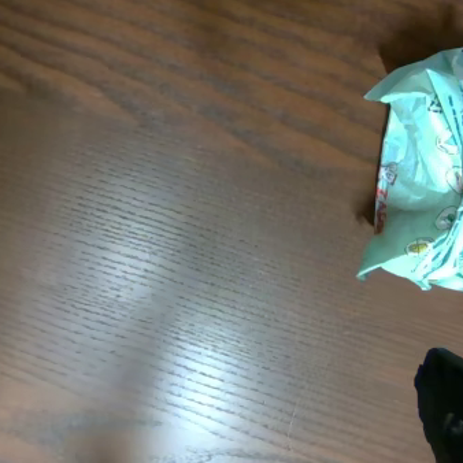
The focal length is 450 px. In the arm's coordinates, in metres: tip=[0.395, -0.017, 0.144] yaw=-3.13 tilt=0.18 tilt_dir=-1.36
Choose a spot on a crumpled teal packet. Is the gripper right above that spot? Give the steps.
Crumpled teal packet: at (449, 162)
Going straight down, the gripper lands at: (208, 202)
Error right in the picture ≈ 0.105 m
Error up in the picture ≈ 0.031 m
Picture right, in the arm's axes = (cos(yaw), sin(yaw)) = (cos(-3.13), sin(-3.13)) = (-1.000, -0.012)
Picture up, in the arm's axes = (-sin(yaw), cos(yaw)) = (0.012, -1.000)
Move = error right × picture right + error up × picture up = 0.105 × (-1.000, -0.012) + 0.031 × (0.012, -1.000) = (-0.105, -0.032) m
Goal = tip + move = (0.395, -0.017) + (-0.105, -0.032) = (0.290, -0.049) m
Distance to move = √((-0.105)² + (-0.032)²) = 0.110 m
Lined up (within 0.02 m)? 0.110 ≥ 0.02, so no
